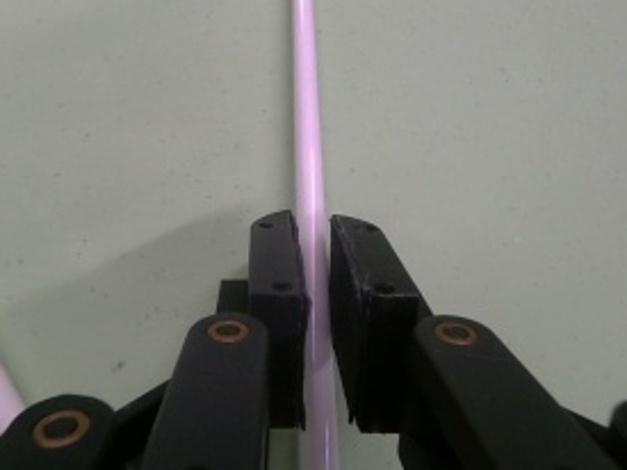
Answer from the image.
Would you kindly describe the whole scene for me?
Two black gripper fingers sit on either side of a thin, pale pinkish rod on a plain light grey surface. Part of another pale pink object shows at the lower left edge. A soft shadow falls across the left side of the surface.
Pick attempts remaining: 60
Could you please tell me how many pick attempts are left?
There are 60 pick attempts remaining.
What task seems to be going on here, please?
Gripping a thin rod.
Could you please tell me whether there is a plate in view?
No, there isn't.
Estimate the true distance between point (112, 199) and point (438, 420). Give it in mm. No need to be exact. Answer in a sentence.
The estimated distance from point (438, 420) to point (112, 199) is 81 mm.
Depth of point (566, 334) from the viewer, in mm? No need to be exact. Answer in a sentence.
The depth at point (566, 334) is 135 mm.
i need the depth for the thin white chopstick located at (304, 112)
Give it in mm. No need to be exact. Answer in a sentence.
Along the camera's viewing axis, the thin white chopstick located at (304, 112) is 128 mm out.
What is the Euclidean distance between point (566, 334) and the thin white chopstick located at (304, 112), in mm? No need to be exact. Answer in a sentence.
Measured in 3D, the distance from point (566, 334) to the thin white chopstick located at (304, 112) is 89 mm.
